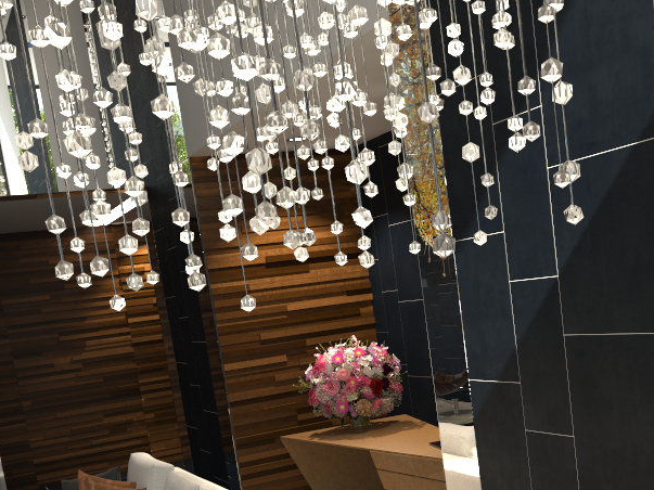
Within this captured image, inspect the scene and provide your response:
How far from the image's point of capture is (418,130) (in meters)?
3.97

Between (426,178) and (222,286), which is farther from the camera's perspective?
(222,286)

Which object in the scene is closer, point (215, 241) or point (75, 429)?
point (215, 241)

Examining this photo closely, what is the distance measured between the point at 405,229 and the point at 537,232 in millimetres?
3613

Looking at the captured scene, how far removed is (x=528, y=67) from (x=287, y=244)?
142 centimetres

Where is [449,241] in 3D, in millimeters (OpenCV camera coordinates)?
(221, -6, 1712)

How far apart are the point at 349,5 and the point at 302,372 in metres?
3.41

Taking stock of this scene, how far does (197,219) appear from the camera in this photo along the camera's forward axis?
7.04 meters

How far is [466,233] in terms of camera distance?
145 inches

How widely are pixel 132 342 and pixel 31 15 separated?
4.07 m

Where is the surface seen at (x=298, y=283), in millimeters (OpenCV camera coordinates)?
(-214, 299, 7261)

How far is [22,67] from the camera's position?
316 inches

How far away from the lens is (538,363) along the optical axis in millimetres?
3313

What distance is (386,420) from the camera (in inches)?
269

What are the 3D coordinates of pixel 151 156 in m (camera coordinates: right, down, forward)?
(-1.40, -0.67, 8.00)

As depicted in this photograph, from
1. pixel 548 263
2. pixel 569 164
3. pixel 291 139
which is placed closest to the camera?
pixel 569 164

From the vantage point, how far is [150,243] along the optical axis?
8.46 m

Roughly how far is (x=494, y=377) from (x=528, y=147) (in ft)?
2.91

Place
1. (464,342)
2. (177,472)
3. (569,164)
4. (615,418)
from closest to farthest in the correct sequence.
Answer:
(569,164), (615,418), (464,342), (177,472)

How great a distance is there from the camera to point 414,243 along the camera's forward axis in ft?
9.25

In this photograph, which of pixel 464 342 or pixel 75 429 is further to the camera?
pixel 75 429

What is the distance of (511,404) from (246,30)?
170cm

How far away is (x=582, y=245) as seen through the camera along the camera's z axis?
10.00ft
